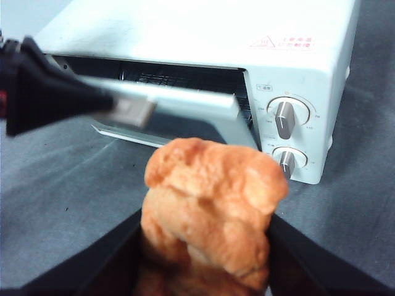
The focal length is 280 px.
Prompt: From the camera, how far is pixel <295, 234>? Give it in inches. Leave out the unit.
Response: 3.7

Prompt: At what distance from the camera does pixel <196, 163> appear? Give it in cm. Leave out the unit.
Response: 9.9

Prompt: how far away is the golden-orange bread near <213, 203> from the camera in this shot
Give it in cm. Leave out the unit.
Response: 9.5

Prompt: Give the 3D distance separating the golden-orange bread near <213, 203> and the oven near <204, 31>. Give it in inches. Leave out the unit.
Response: 8.2

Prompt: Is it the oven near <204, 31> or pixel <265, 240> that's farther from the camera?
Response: oven near <204, 31>

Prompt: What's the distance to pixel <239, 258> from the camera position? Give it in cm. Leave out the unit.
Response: 8.6

